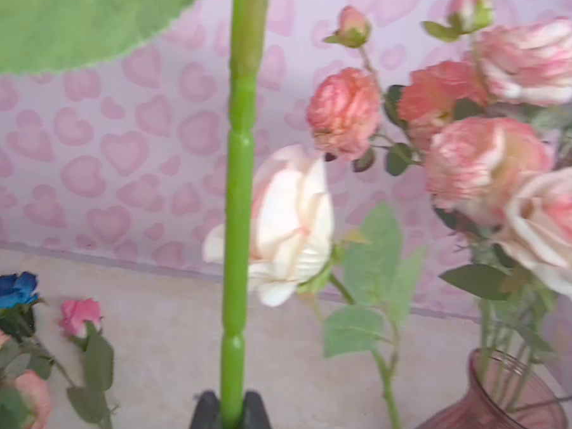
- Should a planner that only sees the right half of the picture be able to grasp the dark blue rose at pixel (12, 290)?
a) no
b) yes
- a
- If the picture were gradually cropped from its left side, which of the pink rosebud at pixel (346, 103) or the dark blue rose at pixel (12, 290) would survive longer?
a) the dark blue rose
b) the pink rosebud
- b
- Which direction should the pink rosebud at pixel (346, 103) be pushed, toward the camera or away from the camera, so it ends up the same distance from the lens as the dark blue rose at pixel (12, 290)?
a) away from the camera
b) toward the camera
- a
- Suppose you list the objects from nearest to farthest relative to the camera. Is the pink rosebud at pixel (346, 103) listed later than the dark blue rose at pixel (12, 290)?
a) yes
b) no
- b
